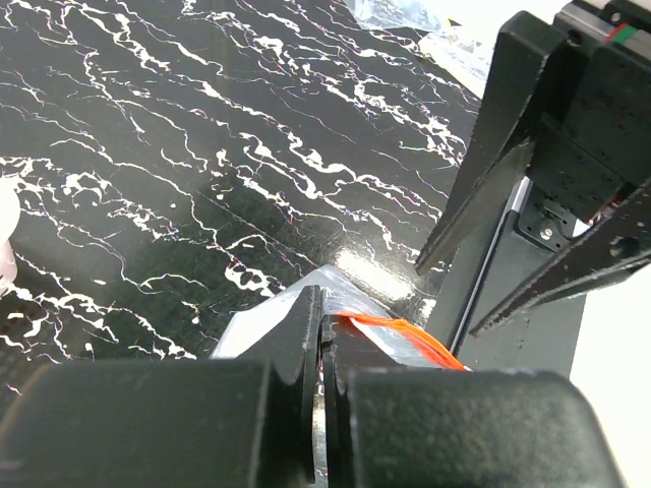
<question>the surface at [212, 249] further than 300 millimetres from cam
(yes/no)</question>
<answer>yes</answer>
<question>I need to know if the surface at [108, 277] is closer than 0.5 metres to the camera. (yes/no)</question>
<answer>yes</answer>
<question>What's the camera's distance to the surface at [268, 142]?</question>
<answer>approx. 47.1 centimetres</answer>
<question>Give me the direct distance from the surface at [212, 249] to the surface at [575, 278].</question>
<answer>approx. 32.5 centimetres</answer>
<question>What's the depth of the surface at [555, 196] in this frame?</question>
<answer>approx. 20.2 centimetres</answer>
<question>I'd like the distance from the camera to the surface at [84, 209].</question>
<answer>approx. 39.1 centimetres</answer>
